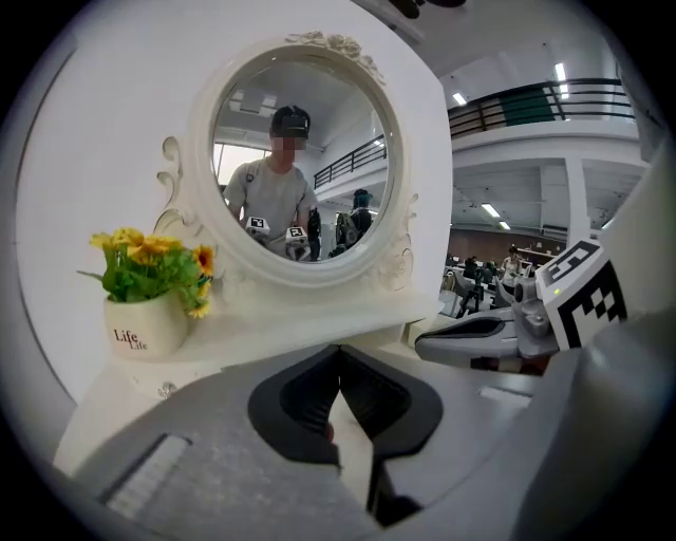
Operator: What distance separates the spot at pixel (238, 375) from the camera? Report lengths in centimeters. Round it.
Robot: approx. 6 cm
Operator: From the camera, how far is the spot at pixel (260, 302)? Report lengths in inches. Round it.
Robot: approx. 12 in
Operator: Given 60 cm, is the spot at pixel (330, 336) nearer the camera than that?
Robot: yes
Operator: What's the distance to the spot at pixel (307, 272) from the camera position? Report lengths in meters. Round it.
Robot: approx. 0.32 m
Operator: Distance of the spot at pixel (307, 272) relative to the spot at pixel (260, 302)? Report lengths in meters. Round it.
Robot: approx. 0.12 m
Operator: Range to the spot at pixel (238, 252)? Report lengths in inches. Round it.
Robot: approx. 10 in
